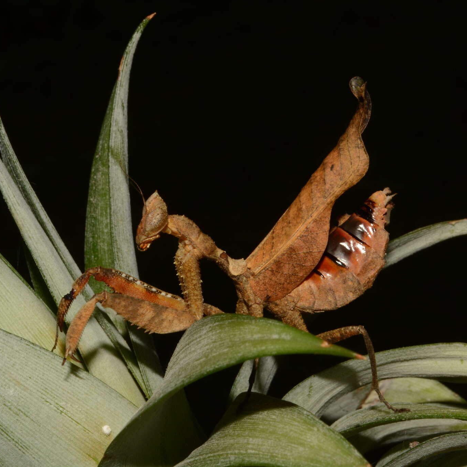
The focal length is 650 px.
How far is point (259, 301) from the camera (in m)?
0.10
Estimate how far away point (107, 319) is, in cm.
10.2
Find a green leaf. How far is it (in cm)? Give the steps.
Pixel: (117, 213)
Edge pixels: (140, 23), (145, 396)
Apparent size = √((145 - 140)² + (396 - 23)²) = 373 px
Real size ≈ 5.8 cm
Depth = focal length · real size / apparent size = 650 · 5.8 / 373 = 10.1 cm
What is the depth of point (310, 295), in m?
0.10
